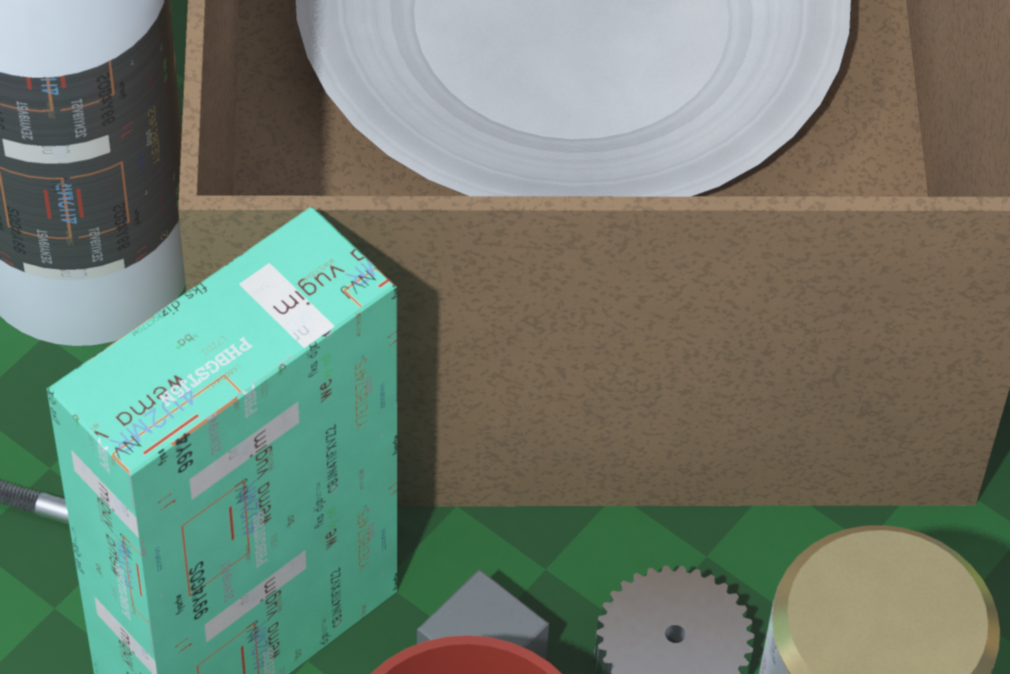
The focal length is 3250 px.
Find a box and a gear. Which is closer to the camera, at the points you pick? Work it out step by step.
Box: pixel (237, 464), depth ≈ 93.2 cm
Gear: pixel (673, 627), depth ≈ 105.1 cm
Comparison: 93.2 < 105.1
Answer: box
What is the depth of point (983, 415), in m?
1.054
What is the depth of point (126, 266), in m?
1.097
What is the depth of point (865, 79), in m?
1.198
